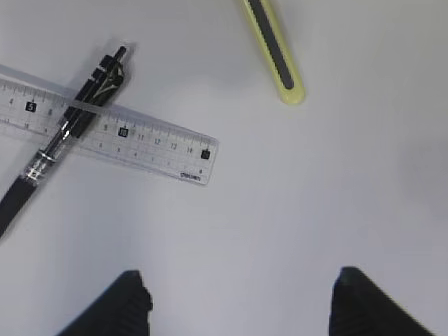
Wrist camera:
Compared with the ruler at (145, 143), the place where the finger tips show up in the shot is lower.
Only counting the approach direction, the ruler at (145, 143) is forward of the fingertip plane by 17.4 cm.
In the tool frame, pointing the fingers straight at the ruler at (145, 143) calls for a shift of 5.1 cm to the left and 2.6 cm down.
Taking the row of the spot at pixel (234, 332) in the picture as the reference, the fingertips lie above it.
